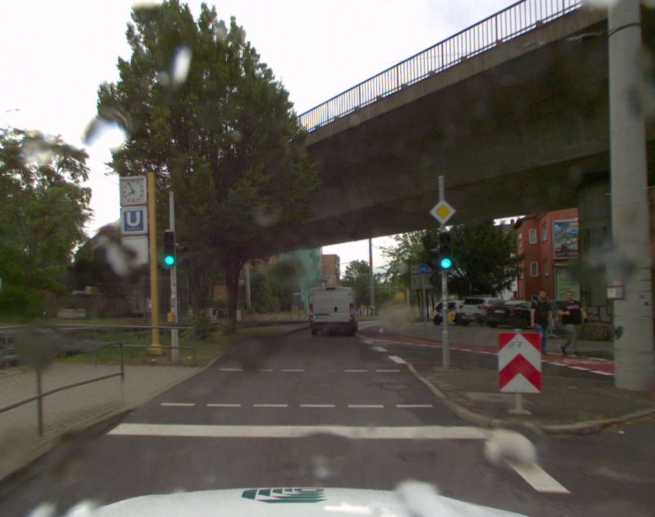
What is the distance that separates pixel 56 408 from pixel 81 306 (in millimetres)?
59513

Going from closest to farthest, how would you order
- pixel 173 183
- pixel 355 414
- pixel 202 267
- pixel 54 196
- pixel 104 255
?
pixel 355 414, pixel 173 183, pixel 202 267, pixel 54 196, pixel 104 255

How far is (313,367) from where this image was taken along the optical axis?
11367 millimetres

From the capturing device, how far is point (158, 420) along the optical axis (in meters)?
6.21

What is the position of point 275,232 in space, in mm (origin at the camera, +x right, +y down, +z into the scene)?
(-2192, -1002, 20108)

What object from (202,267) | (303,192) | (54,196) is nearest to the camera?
(202,267)

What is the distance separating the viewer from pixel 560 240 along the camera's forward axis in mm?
39790

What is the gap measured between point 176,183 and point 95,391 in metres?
6.98

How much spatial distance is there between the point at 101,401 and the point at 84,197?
140 ft

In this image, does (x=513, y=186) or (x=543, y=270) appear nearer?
(x=513, y=186)

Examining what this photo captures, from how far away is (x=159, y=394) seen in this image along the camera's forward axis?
7.92 m

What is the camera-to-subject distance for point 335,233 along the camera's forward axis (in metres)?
35.0

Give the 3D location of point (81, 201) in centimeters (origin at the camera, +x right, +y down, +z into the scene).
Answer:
(-2169, -492, 4237)

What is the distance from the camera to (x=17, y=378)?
8.85 m

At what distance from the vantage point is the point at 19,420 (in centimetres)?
548

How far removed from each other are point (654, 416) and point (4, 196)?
47.4m

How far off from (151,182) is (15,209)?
29480mm

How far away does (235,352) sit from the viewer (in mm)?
14149

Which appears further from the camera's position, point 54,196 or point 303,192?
point 54,196

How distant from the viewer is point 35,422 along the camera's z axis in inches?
215

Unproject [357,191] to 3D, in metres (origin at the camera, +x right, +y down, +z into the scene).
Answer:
(1.40, -3.46, 27.52)

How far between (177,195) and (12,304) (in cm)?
3557

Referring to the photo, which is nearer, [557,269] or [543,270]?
[557,269]
